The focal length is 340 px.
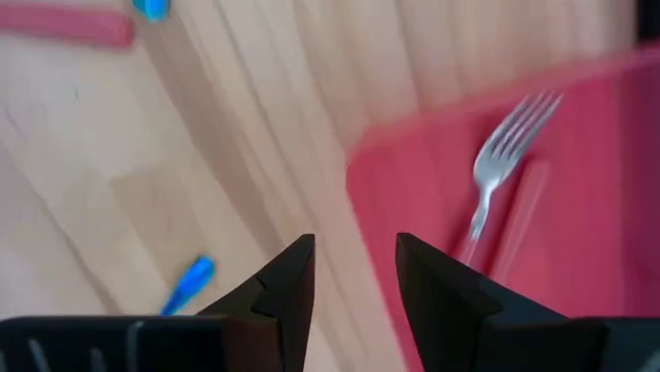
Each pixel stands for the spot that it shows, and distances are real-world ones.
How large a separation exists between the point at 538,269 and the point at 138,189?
287 millimetres

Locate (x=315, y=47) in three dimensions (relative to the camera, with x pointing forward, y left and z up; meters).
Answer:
(0.196, 0.008, 0.081)

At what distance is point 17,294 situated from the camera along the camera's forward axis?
0.244 meters

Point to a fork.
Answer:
[498,164]

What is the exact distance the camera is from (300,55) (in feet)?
0.646

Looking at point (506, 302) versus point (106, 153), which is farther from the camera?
point (106, 153)

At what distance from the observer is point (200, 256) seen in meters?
0.238

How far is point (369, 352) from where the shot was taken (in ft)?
0.888

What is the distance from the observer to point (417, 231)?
0.237 metres

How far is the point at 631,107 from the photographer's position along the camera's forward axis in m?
0.206

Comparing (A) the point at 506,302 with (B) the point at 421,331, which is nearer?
(A) the point at 506,302

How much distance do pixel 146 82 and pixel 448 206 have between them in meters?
0.208

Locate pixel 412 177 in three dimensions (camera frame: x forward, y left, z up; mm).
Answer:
(223, -55, 6)

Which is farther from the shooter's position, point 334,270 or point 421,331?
point 334,270

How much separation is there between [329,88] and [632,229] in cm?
23.0

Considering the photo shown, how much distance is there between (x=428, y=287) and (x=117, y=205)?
219 millimetres

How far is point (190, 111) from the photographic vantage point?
0.674 feet

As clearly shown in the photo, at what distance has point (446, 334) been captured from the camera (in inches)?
2.85
